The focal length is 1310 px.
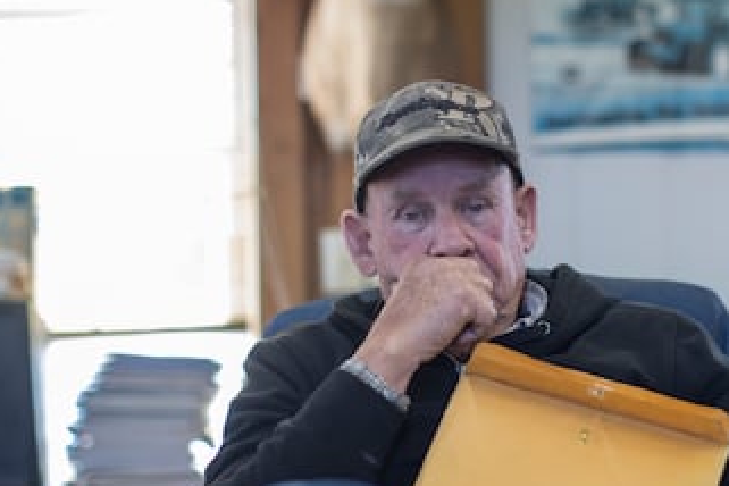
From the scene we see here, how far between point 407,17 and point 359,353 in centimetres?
149

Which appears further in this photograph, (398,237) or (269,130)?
(269,130)

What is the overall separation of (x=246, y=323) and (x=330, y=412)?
1.52 meters

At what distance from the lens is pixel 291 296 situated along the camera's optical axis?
273cm

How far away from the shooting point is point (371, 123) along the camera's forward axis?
58.8 inches

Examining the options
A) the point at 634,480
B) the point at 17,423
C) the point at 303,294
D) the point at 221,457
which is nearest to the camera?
the point at 634,480

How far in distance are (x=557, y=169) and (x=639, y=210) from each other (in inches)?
7.8

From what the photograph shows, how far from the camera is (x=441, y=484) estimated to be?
4.03 feet

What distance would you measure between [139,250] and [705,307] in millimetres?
1485

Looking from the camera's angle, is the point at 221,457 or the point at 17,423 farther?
the point at 17,423

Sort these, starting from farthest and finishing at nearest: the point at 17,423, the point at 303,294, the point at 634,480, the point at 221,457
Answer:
1. the point at 303,294
2. the point at 17,423
3. the point at 221,457
4. the point at 634,480

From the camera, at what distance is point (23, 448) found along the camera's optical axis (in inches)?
76.5

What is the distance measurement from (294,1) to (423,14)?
0.28 meters

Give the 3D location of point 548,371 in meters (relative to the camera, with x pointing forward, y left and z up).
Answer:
(1.28, -0.18, -0.13)

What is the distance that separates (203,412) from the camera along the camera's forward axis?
2.02 meters

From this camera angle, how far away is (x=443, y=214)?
57.0 inches

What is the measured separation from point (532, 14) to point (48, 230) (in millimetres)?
1121

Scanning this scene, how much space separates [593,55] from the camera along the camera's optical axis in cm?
280

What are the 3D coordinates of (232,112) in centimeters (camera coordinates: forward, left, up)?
(284, 28, 28)

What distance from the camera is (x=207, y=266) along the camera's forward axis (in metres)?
2.81

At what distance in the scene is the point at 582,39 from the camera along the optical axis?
280 centimetres

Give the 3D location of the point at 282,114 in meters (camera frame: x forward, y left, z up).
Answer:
(2.78, 0.17, 0.27)

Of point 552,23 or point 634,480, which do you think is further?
point 552,23
